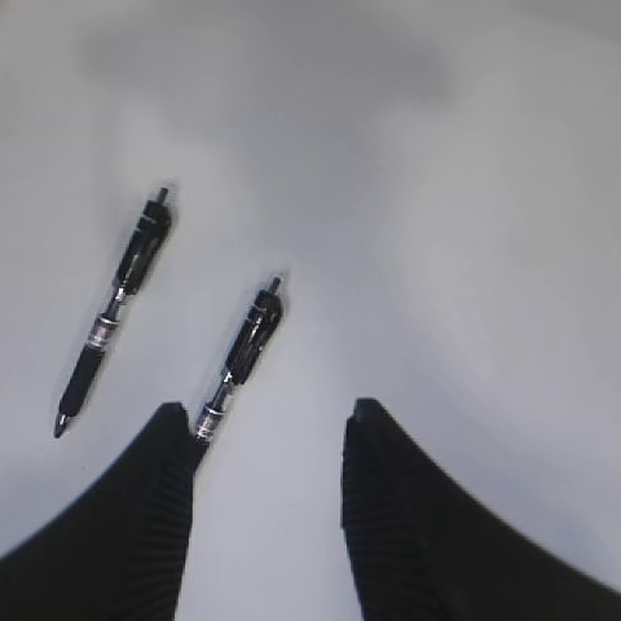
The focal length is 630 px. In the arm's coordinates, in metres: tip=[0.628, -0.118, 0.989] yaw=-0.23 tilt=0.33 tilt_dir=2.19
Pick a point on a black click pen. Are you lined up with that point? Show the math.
Black click pen: at (153, 227)
Where the gripper would land: (357, 257)
Error right in the picture ~ -0.104 m
Error up in the picture ~ 0.013 m
Picture right, in the arm's axes = (cos(yaw), sin(yaw)) = (cos(-0.23), sin(-0.23)) = (0.974, -0.228)
Picture up, in the arm's axes = (-sin(yaw), cos(yaw)) = (0.228, 0.974)
Move = error right * picture right + error up * picture up = -0.104 * (0.974, -0.228) + 0.013 * (0.228, 0.974) = (-0.098, 0.036) m
Target = tip + move = (0.628, -0.118) + (-0.098, 0.036) = (0.530, -0.082) m
Length of the move = sqrt((-0.098)**2 + 0.036**2) = 0.104 m
Lined up (within 0.02 m)? 0.104 >= 0.02, so no
